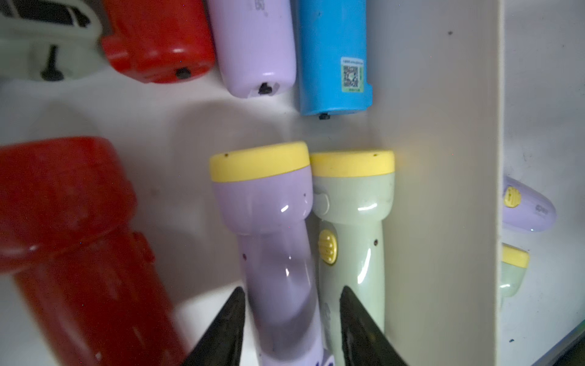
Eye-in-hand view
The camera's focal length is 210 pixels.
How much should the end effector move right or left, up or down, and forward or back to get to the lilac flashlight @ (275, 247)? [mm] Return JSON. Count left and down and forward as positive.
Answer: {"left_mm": 7, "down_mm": -23, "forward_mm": 5}
